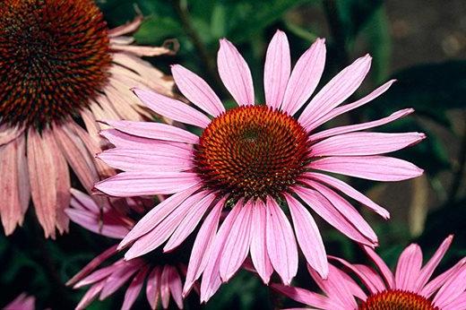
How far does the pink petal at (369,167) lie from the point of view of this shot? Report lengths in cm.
about 31.9 centimetres
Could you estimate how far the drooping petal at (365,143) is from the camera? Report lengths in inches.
about 12.8 inches
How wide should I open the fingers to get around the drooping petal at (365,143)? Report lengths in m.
about 0.006 metres
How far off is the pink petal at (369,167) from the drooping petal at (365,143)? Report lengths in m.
about 0.008 metres
